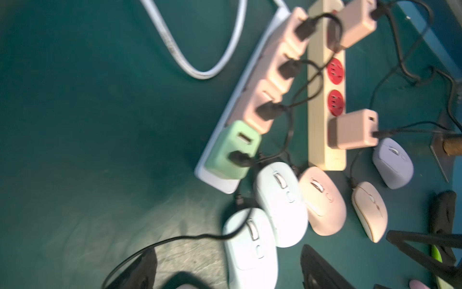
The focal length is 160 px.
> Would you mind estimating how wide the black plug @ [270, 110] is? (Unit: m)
0.013 m
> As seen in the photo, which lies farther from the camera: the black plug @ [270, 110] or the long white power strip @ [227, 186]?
the long white power strip
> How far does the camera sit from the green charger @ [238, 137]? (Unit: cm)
12.3 cm
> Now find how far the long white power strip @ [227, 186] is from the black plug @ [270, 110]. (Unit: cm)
8.2 cm
